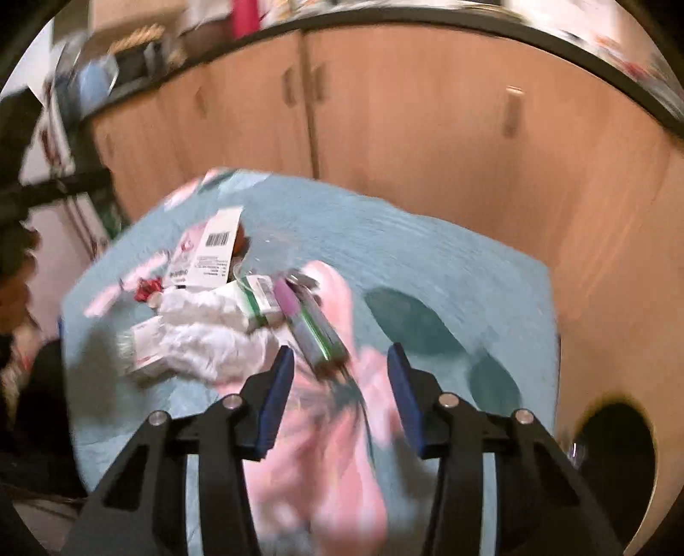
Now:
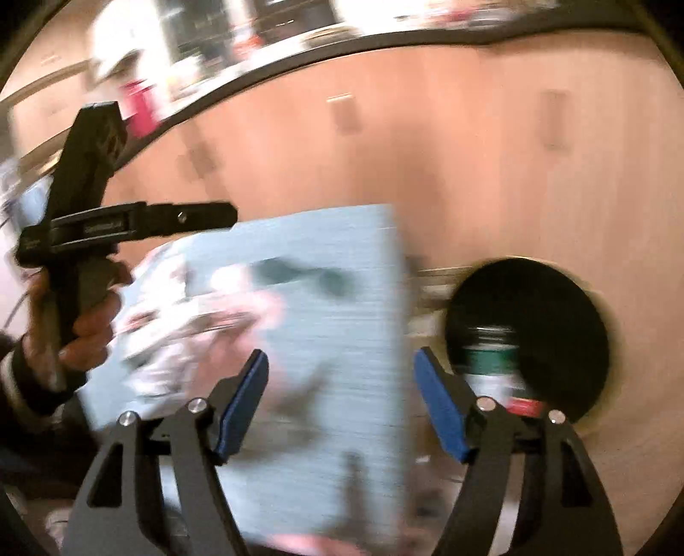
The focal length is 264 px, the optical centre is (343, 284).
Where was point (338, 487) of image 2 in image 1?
out of view
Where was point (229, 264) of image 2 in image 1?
[322, 259]
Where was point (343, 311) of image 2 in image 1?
hidden
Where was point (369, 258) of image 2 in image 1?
[532, 355]
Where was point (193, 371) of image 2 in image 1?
hidden
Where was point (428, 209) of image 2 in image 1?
[537, 255]
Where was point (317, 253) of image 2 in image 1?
[469, 314]
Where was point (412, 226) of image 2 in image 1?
hidden
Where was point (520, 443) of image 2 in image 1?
on the gripper
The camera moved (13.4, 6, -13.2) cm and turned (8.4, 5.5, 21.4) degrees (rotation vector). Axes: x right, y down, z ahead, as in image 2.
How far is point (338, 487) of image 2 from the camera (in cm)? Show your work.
Match in image 1: out of view, so can't triangulate
Estimated depth ≈ 14.7 cm
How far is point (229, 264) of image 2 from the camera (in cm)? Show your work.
Match in image 1: (322, 259)
Lens distortion: too large to triangulate
Estimated depth ≈ 40.2 cm
